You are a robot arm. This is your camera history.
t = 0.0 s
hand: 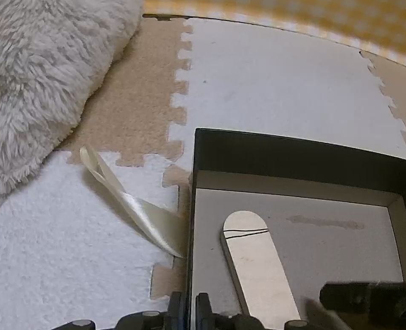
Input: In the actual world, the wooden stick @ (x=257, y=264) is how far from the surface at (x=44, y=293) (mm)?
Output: approximately 152mm
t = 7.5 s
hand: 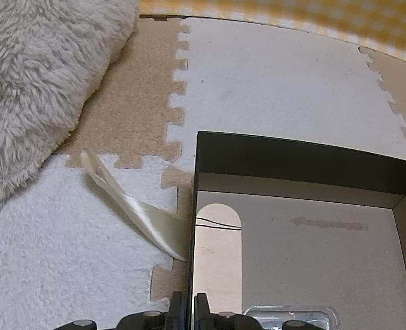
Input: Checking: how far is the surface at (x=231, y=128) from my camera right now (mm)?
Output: approximately 305mm
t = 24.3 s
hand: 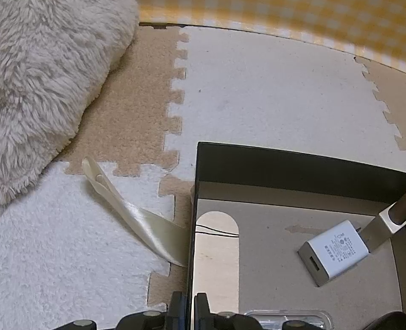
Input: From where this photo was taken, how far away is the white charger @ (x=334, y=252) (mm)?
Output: approximately 217mm
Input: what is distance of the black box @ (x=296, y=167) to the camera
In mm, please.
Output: approximately 229mm
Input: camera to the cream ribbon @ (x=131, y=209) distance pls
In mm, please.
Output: approximately 230mm
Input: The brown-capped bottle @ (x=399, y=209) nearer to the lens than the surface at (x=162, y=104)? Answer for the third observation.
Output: yes
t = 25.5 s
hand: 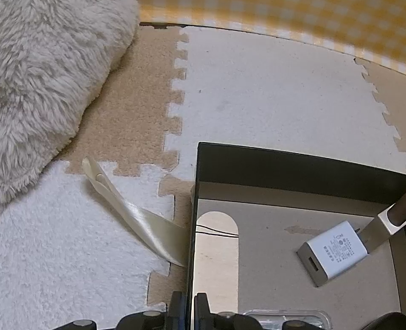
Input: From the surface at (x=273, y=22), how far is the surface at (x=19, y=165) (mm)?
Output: approximately 417mm
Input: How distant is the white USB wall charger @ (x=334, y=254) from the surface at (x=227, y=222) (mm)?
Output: approximately 86mm
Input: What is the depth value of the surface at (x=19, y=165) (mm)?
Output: approximately 229mm
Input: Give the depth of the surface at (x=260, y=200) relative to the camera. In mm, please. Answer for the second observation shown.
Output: approximately 251mm
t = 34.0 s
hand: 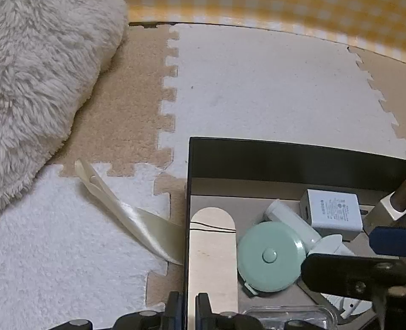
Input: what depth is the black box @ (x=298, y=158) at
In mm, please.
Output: approximately 224mm
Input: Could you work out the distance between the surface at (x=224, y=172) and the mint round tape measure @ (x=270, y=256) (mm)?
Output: approximately 71mm
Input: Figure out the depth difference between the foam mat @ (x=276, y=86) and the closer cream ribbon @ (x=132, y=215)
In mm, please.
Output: approximately 142mm
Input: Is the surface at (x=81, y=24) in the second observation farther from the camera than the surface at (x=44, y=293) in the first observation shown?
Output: yes
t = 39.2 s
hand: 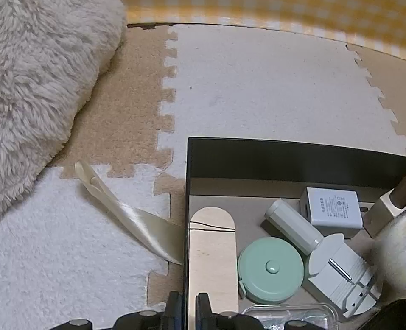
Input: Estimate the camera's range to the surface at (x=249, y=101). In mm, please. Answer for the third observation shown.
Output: approximately 352mm
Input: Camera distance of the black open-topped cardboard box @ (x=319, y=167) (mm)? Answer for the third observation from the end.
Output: approximately 226mm
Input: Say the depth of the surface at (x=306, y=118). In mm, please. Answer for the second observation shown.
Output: approximately 324mm
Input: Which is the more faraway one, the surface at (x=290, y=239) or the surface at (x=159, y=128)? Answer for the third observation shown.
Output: the surface at (x=159, y=128)
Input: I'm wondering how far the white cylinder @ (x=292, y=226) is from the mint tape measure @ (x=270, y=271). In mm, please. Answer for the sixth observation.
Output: approximately 36mm
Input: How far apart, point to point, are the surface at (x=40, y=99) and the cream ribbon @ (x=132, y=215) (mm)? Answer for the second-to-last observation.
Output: approximately 124mm
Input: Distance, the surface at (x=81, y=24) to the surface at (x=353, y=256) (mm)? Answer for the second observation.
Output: approximately 302mm
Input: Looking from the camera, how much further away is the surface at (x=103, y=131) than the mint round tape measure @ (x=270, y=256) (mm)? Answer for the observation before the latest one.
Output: approximately 91mm
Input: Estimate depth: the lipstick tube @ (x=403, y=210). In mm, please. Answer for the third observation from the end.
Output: approximately 210mm
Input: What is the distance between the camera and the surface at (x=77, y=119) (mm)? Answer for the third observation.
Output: approximately 272mm
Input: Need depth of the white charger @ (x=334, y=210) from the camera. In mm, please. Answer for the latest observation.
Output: approximately 230mm
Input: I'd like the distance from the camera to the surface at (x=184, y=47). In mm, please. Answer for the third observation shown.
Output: approximately 416mm
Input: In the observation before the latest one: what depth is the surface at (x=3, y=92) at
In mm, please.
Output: approximately 204mm
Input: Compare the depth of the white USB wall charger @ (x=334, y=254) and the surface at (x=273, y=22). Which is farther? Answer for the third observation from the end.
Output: the surface at (x=273, y=22)
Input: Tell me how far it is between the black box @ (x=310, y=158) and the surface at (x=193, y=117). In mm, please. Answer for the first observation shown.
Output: approximately 131mm
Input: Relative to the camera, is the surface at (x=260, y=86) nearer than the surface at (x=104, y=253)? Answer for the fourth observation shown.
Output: no
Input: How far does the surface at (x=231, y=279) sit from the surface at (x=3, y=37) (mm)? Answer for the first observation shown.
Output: approximately 241mm
